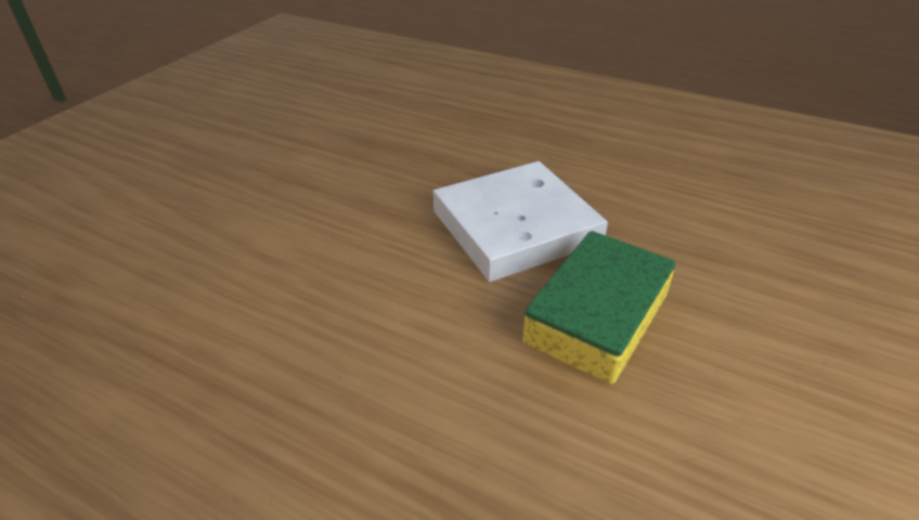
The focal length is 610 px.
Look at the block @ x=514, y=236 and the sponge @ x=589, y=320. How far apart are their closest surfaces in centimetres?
1.3

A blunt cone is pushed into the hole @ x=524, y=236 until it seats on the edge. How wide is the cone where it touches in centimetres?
1.1

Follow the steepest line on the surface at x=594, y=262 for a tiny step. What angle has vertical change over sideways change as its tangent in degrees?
0

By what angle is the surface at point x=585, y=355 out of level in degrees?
90

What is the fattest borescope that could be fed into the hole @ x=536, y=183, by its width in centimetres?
1.3

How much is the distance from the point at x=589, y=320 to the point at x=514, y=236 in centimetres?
10.2

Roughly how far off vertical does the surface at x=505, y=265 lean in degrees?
0

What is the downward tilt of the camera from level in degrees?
40

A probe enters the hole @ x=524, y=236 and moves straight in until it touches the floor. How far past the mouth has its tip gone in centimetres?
0.4

